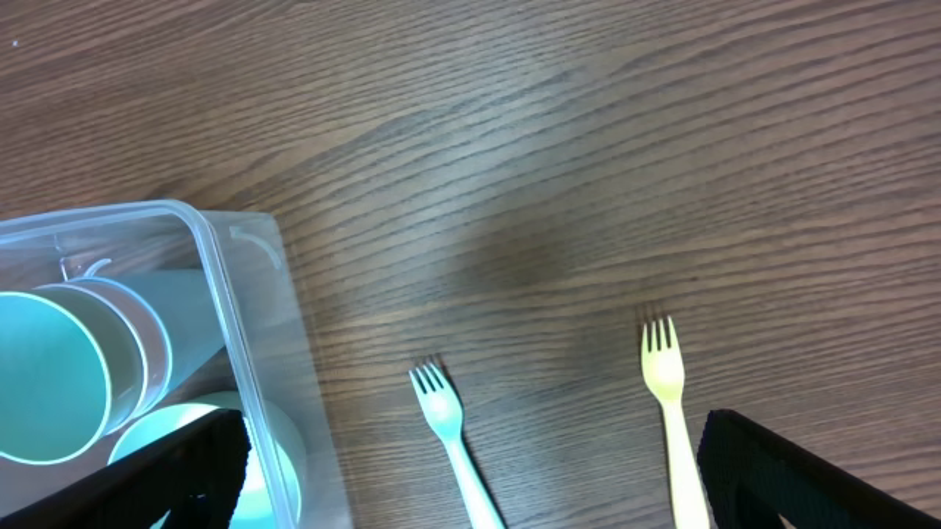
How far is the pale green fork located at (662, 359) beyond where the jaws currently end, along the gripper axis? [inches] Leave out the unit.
7.0
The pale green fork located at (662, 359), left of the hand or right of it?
right
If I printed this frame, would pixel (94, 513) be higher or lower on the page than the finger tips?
lower
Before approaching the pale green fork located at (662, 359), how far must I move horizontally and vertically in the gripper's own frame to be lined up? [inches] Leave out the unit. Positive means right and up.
(4.8, -4.3)
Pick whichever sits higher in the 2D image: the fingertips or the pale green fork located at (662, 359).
the pale green fork located at (662, 359)
